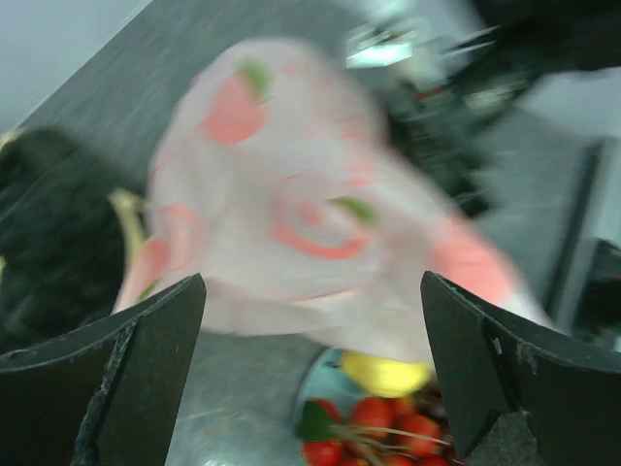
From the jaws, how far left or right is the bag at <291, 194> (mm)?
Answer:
Left: 17 millimeters
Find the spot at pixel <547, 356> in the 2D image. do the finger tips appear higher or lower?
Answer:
Higher
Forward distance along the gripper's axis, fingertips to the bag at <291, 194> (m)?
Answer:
0.134 meters
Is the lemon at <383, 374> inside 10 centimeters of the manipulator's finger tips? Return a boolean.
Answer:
False
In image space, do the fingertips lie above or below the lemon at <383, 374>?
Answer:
Above
